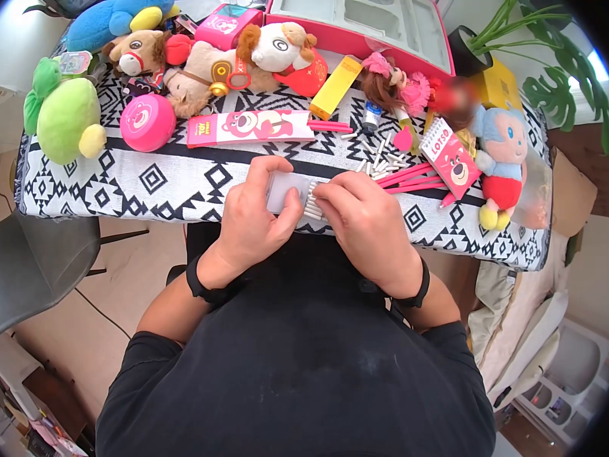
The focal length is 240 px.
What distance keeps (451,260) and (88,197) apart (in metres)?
1.459

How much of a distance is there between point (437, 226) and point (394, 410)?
0.307 metres

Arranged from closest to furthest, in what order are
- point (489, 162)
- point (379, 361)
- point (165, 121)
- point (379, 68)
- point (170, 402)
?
point (170, 402), point (379, 361), point (165, 121), point (379, 68), point (489, 162)

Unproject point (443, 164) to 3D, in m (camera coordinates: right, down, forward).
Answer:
(0.229, -0.104, 0.325)

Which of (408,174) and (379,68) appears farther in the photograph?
(408,174)

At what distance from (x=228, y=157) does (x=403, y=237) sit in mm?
249

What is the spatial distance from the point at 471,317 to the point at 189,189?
1.180m

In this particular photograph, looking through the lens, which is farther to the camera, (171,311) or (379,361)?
(171,311)

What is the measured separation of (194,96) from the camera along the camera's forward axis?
0.248 m

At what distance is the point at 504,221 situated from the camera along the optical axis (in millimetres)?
349

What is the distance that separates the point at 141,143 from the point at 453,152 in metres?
0.469

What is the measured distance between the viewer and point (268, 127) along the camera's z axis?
0.952 feet

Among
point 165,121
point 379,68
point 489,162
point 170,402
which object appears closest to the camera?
point 170,402

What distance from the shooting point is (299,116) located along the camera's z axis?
298 mm

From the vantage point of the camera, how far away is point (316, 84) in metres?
0.282

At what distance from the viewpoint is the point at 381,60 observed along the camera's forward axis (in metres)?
0.257

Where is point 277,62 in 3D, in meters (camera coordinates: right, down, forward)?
(-0.028, -0.205, 0.234)

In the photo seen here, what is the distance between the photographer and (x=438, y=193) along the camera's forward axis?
0.356 meters

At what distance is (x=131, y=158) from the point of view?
0.886 feet

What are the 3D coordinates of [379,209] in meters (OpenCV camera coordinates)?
(0.075, -0.018, 0.226)

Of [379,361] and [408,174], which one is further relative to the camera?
[408,174]

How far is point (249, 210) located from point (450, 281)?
123.2 centimetres

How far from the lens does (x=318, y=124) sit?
30.8 cm
